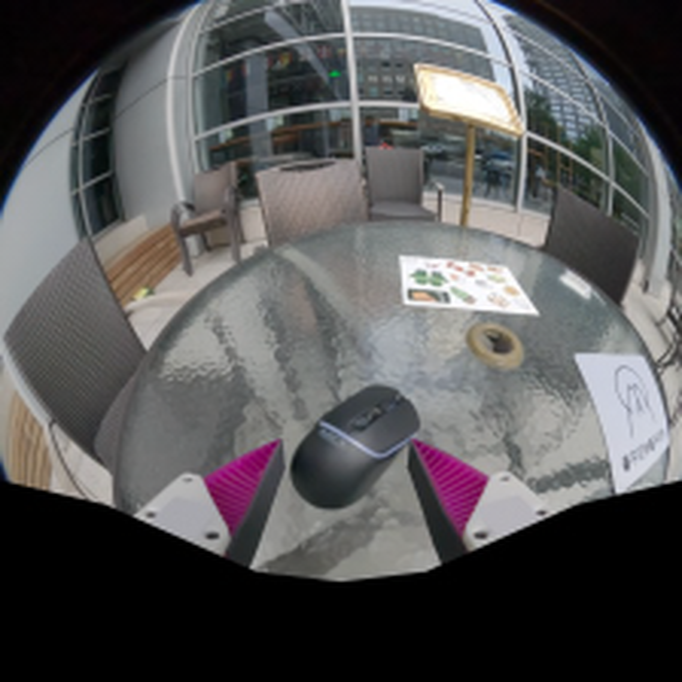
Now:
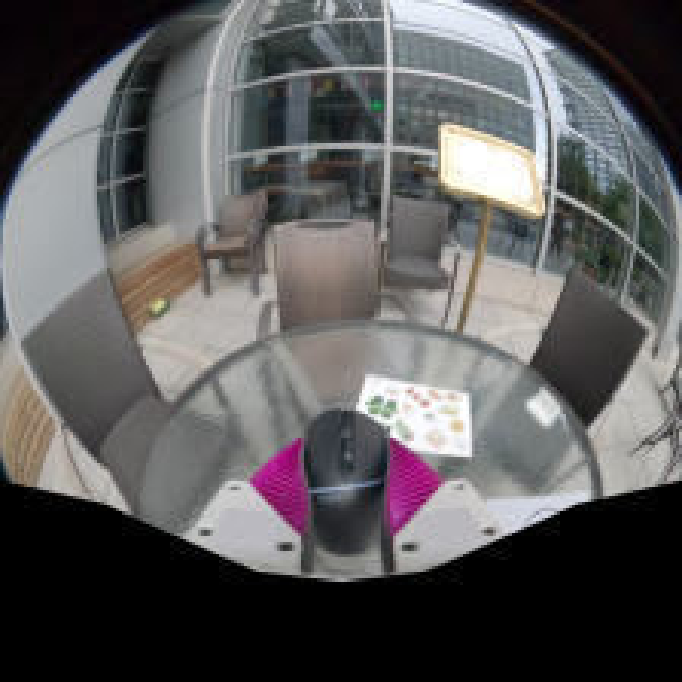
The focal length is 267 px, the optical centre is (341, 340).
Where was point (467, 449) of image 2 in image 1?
[531, 307]
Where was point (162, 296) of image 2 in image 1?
[144, 285]
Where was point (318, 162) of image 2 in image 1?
[284, 129]
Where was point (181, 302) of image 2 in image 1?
[163, 287]
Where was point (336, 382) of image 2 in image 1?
[368, 264]
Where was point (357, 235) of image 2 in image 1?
[343, 171]
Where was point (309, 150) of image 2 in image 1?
[274, 117]
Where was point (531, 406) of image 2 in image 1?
[565, 280]
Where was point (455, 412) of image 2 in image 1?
[503, 280]
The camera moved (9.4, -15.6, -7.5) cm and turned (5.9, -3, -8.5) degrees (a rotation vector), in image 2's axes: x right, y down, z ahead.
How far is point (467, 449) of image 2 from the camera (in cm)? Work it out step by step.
Same point in image 1: (531, 307)
Lens distortion: too large to triangulate
Depth ≈ 39.3 cm
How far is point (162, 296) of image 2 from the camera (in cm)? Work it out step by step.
Same point in image 1: (144, 285)
Lens distortion: too large to triangulate
Depth ≈ 233.7 cm
